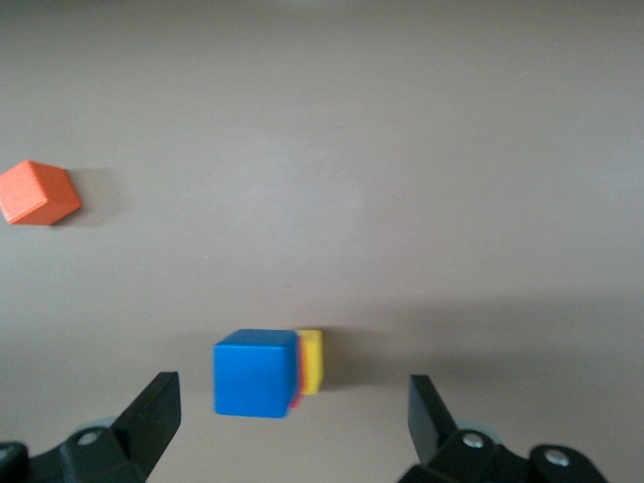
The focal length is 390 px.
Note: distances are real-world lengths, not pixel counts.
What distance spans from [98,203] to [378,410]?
1.223 ft

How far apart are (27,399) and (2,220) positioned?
0.677 ft

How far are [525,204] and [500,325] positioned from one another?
11.9 centimetres

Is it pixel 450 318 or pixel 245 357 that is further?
pixel 450 318

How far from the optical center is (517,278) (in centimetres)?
37.4

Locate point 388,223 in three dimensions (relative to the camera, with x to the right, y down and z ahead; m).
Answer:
(0.064, -0.019, 0.389)

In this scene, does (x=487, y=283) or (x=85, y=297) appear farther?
(x=85, y=297)

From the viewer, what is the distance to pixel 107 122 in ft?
1.395

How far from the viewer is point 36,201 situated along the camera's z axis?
1.252 ft

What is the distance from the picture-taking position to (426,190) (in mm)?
385

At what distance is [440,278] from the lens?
0.383m

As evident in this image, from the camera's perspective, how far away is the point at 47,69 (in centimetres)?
43.4

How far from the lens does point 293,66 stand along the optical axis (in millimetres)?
401

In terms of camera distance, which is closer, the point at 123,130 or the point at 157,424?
the point at 157,424

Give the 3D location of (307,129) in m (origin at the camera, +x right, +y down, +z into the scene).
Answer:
(-0.018, -0.117, 0.399)

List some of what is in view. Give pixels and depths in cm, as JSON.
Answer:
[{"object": "red cube", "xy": [297, 390], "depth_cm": 28.9}, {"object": "orange cube", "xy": [39, 192], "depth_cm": 38.1}, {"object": "blue cube", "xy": [255, 372], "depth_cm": 25.7}, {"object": "yellow cube", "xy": [311, 360], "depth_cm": 34.7}]

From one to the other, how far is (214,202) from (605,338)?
40.6 centimetres

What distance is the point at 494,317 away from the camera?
0.376 metres
